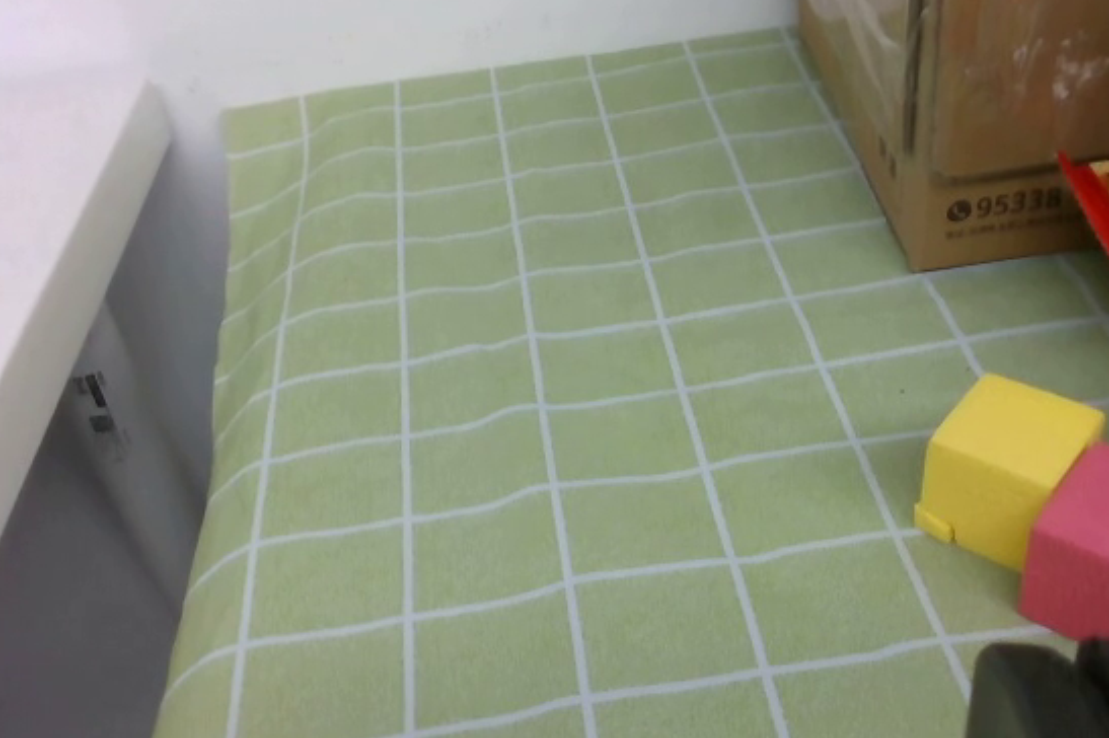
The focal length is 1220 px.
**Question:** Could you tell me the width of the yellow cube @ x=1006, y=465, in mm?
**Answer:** I'd estimate 35 millimetres.

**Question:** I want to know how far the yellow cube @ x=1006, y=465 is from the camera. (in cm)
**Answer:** Estimated at 33.4 centimetres.

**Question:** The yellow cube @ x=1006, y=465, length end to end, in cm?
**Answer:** Roughly 5.1 centimetres.

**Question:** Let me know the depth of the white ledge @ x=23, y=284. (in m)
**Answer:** 0.490 metres from the camera.

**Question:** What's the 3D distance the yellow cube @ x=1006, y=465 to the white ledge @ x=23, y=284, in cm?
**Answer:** Looks like 37.7 centimetres.

